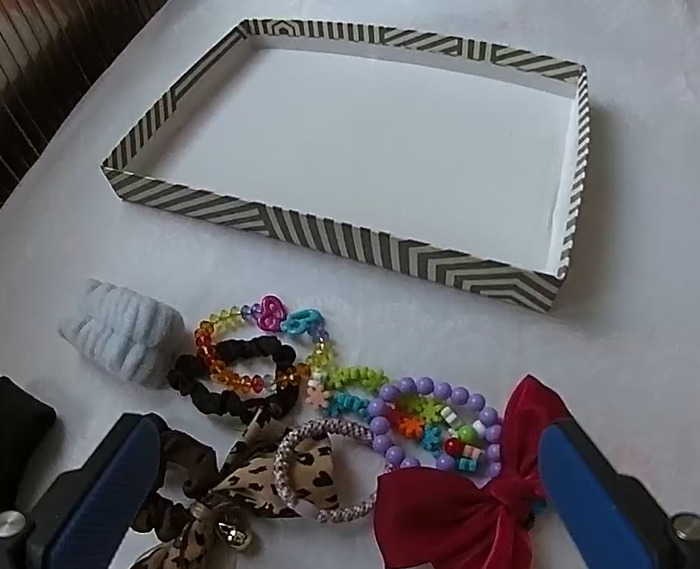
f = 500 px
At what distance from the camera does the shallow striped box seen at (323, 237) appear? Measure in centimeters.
Close to 28.8 centimeters.
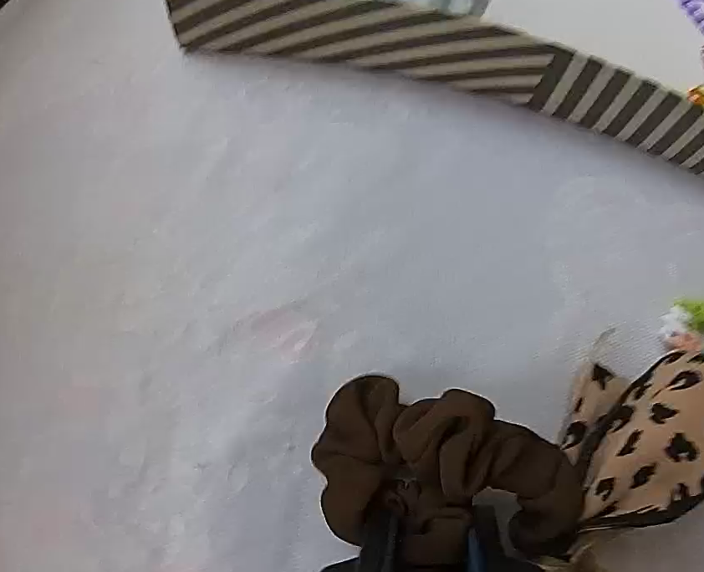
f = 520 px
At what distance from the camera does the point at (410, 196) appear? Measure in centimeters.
Close to 16.9 centimeters.
